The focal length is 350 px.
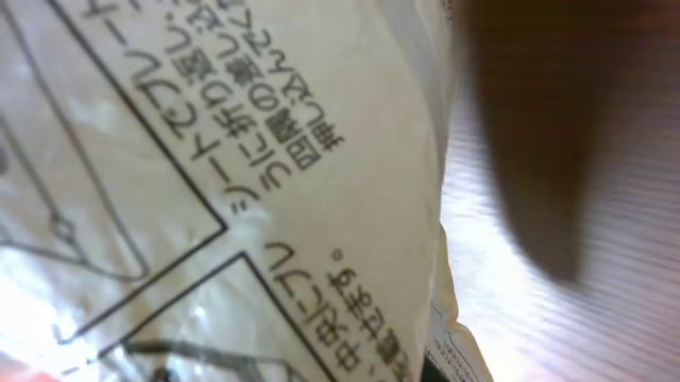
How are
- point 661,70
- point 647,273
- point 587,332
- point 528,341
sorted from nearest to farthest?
point 661,70
point 647,273
point 587,332
point 528,341

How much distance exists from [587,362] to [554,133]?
11.6cm

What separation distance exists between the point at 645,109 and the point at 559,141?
27mm

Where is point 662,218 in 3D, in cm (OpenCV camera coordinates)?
(12.1, 1.1, 12.7)

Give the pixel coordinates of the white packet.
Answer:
(214, 191)

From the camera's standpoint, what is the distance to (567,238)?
0.491 ft

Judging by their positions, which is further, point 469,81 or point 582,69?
point 469,81

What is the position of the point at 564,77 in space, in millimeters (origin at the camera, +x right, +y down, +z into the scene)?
(86, -42, 129)

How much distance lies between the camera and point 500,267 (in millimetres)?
174

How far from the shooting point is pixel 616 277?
144mm

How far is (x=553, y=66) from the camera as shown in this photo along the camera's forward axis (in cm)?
12.9

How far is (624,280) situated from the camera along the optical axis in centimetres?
14.3

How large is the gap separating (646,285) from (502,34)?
117 mm

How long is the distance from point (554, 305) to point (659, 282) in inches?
1.64

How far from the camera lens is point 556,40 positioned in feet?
0.413

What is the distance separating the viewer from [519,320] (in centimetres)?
17.9

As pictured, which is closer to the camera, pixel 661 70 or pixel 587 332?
pixel 661 70

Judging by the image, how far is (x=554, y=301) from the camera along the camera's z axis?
16.4cm
